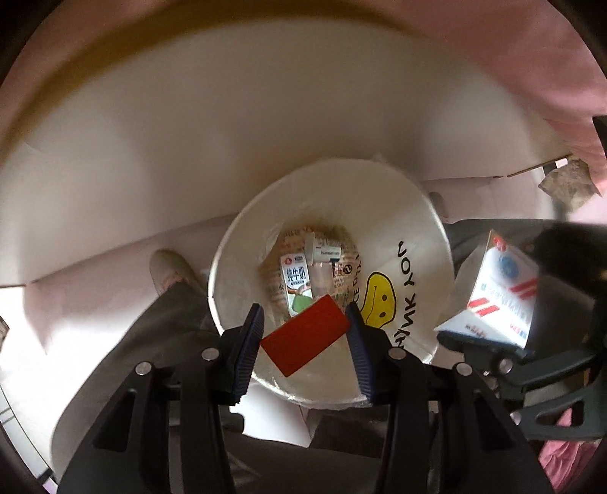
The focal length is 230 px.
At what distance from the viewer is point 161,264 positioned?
15.59 inches

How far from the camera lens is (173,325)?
22.4 centimetres

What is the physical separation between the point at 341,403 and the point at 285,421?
44.0cm

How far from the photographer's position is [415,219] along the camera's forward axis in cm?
24.6

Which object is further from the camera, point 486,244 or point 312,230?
point 312,230

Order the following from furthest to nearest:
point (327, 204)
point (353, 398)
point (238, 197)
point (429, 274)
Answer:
point (238, 197) > point (327, 204) > point (429, 274) > point (353, 398)

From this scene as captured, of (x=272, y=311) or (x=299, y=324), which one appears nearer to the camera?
(x=299, y=324)

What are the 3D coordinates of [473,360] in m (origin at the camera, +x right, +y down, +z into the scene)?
(0.084, 0.055, 0.086)

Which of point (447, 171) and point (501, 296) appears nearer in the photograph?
point (501, 296)

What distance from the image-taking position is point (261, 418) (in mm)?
483

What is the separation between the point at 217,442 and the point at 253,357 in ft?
0.170

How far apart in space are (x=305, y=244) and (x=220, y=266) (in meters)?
0.271

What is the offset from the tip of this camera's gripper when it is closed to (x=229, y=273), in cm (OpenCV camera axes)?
(-7.2, -1.6, 7.9)

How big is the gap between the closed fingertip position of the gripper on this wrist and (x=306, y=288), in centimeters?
30.9

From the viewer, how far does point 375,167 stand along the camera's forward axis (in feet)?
0.695

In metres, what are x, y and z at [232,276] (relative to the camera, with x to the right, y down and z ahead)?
(-0.072, 0.023, 0.218)

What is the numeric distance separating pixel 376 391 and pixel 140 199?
0.418 meters

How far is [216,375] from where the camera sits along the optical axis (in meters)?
0.067

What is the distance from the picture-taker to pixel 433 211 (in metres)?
0.217

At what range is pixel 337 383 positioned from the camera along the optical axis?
0.227 meters

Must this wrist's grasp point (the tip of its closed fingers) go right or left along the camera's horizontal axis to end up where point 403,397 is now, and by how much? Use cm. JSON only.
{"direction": "right", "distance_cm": 2.9}

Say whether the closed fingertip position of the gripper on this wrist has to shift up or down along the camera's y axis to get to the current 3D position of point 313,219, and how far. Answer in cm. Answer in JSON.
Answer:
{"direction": "up", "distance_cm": 9.5}

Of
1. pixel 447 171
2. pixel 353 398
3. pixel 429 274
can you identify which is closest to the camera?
pixel 353 398

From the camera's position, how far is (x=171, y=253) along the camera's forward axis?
423 mm

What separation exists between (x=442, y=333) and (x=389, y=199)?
7.16 inches

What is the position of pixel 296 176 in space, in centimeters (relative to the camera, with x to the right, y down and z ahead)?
(-0.8, -6.6, 19.6)

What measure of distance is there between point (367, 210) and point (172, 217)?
13.79 inches
